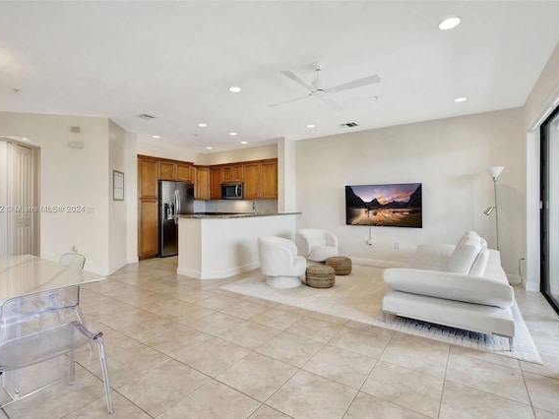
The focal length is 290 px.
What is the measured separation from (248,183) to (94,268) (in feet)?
12.7

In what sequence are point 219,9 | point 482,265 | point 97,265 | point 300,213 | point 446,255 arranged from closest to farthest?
point 219,9 → point 482,265 → point 446,255 → point 97,265 → point 300,213

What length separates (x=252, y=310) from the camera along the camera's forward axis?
342 centimetres

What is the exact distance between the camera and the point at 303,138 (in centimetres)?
660

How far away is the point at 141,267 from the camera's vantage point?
5.68 m

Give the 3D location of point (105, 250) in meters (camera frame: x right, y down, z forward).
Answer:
(-3.06, 0.72, 4.98)

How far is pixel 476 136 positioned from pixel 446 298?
3424mm

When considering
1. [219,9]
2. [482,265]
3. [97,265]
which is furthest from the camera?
[97,265]

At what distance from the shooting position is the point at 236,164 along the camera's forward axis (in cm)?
760

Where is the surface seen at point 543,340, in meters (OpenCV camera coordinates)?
(2.42, 1.21, 2.70)

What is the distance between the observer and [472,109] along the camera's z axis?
4.66 meters

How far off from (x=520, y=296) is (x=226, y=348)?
3.94m

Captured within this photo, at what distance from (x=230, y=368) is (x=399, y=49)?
324cm

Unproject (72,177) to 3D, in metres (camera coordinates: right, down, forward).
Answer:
(-3.47, -0.54, 4.73)

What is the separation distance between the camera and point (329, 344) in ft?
8.52

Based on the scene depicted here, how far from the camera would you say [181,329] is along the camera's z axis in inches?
113

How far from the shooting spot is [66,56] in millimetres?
2814

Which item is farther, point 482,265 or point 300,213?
point 300,213

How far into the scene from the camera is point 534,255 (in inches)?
161

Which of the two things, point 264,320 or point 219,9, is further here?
point 264,320

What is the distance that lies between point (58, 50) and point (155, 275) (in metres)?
3.52

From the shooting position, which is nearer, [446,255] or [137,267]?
[446,255]

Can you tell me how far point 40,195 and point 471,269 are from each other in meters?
5.94
